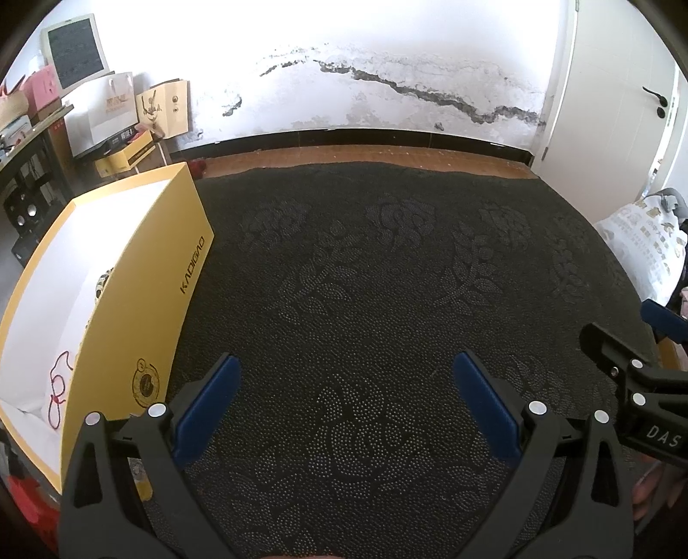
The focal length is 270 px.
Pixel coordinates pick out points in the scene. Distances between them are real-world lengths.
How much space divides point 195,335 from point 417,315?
21.0 centimetres

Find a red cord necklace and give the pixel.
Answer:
(59, 387)

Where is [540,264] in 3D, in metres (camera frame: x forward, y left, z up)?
(0.277, -0.257, 0.019)

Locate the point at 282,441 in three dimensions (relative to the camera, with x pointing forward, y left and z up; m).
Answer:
(0.167, 0.046, -0.121)

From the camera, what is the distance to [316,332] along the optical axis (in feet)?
0.74

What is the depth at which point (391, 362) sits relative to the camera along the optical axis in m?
0.21

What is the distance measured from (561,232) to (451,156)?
129.6cm

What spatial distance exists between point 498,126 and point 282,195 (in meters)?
1.66

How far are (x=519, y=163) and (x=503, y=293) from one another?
181.1 centimetres

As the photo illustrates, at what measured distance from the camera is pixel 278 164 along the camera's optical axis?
1.29 meters

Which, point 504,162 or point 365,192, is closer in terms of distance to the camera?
point 365,192

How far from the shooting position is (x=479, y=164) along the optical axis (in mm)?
1353

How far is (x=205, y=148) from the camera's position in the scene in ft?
4.41

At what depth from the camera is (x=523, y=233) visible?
1.021 ft

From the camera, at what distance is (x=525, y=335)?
8.57 inches

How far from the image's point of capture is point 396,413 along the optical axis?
18.2cm

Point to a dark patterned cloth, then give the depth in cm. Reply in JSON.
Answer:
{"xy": [365, 279], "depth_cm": 26.1}

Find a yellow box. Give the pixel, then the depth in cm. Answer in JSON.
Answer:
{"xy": [141, 275], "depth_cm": 16.0}

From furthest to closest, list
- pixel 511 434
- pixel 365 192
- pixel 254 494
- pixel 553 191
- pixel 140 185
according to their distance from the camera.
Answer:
pixel 553 191
pixel 365 192
pixel 140 185
pixel 254 494
pixel 511 434

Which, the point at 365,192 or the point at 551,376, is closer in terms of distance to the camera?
the point at 551,376
